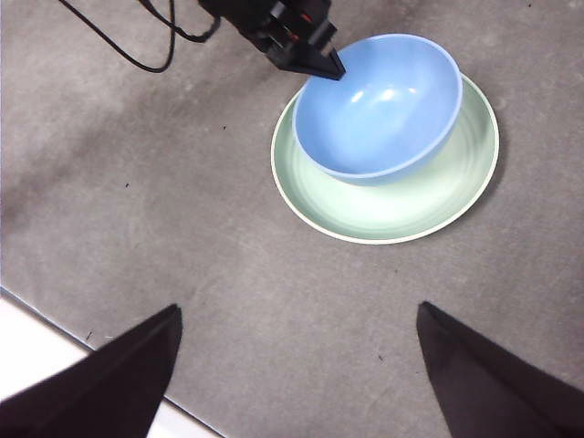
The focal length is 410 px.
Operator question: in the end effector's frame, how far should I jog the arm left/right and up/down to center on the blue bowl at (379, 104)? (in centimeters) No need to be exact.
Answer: The alignment correction needed for the blue bowl at (379, 104) in the end effector's frame is 8 cm to the right and 3 cm up.
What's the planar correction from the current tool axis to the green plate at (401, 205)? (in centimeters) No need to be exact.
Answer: In the gripper frame, pointing the fingers straight at the green plate at (401, 205) calls for a shift of 9 cm to the right and 5 cm down.
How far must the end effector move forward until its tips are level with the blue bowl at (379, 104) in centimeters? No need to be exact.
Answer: 30 cm in the pointing direction.
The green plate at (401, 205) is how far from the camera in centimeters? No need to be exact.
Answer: Close to 36 cm.
